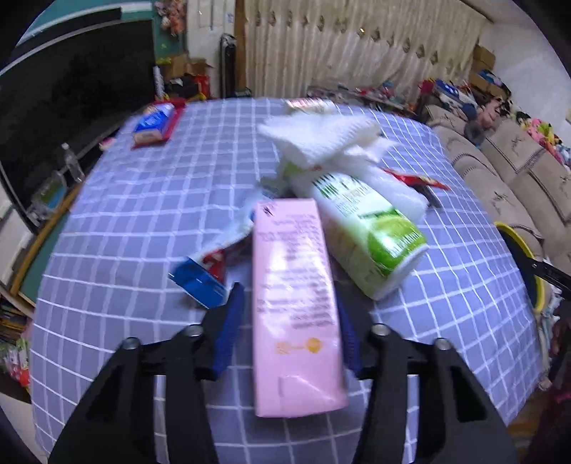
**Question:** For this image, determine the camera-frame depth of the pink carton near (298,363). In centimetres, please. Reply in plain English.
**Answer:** The estimated depth of the pink carton near (298,363) from the camera is 8.1 centimetres.

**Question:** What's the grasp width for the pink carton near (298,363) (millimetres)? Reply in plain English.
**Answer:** The pink carton near (298,363) is roughly 38 millimetres across.

